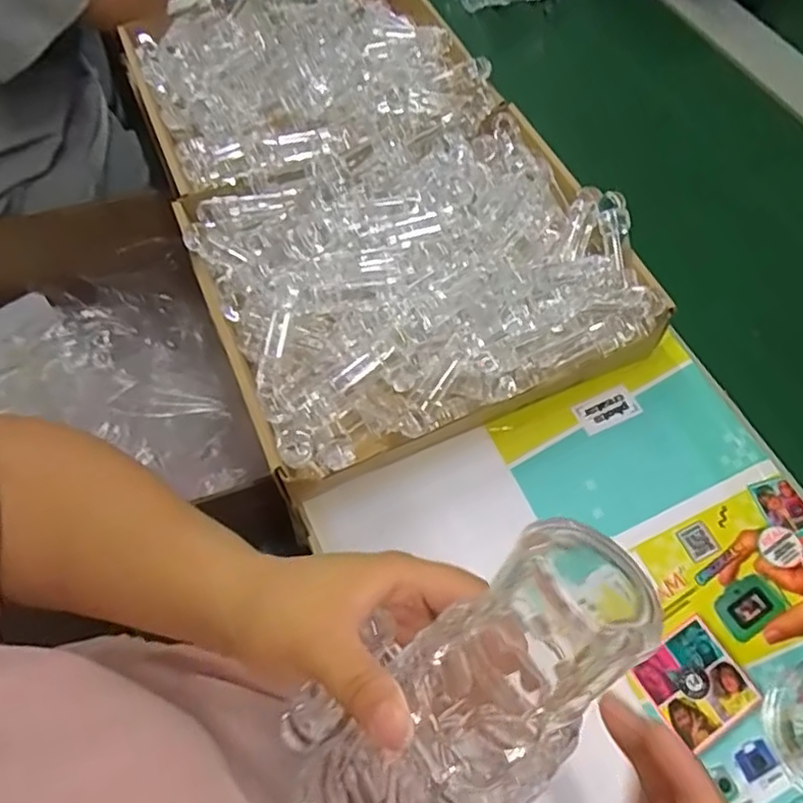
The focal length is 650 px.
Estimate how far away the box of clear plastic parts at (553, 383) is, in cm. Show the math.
Opposite edges: (251, 421), (639, 257)
Physical span ≈ 33.3 cm
Span in pixels = √((639 − 251)² + (421 − 257)²) = 421 px
Depth = focal length × physical span ÷ span in pixels = 650 × 33.3 ÷ 421 = 51.4 cm
